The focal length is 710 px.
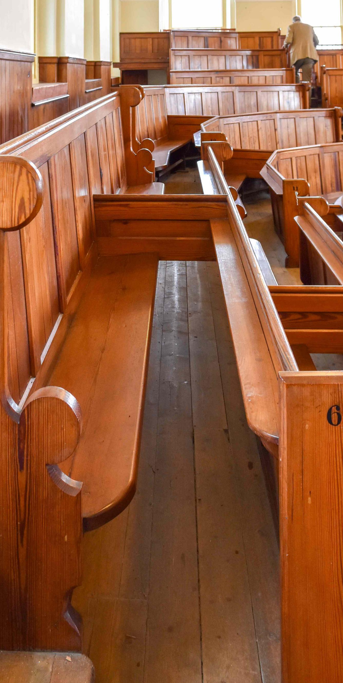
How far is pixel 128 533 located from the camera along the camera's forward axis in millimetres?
1941

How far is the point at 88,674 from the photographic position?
132 cm

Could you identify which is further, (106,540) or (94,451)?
(106,540)

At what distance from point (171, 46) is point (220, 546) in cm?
1138

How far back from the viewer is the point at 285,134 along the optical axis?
7317 mm

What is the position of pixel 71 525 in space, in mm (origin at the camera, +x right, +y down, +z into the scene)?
(-182, 336, 1300)

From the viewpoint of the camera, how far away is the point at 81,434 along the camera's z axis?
1.60 m

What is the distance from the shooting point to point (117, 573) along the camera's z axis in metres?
1.78

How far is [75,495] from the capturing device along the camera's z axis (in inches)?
50.5

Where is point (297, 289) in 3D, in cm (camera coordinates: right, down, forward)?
(41, -17, 236)

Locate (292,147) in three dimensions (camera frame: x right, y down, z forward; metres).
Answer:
(1.08, -1.73, 6.36)

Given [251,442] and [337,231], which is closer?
[251,442]

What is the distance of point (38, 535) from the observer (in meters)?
1.31

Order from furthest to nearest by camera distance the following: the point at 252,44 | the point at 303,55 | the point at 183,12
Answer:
the point at 183,12
the point at 252,44
the point at 303,55

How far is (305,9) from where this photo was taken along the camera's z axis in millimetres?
16170

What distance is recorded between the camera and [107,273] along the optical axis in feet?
8.79

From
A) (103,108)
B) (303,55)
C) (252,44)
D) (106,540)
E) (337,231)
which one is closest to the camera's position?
(106,540)

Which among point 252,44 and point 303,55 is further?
point 252,44

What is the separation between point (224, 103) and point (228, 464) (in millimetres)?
6605

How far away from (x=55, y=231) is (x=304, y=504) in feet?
3.97

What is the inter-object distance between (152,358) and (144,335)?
1.07 m

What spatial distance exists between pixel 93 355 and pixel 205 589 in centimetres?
67

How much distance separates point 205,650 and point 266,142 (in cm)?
622
